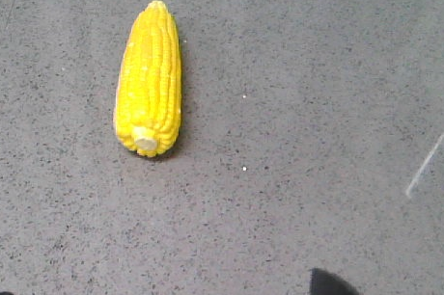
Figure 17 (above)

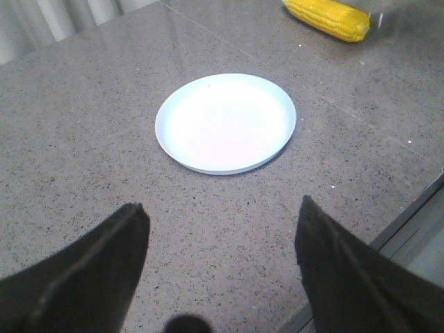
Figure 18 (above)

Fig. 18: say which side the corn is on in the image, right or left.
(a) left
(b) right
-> b
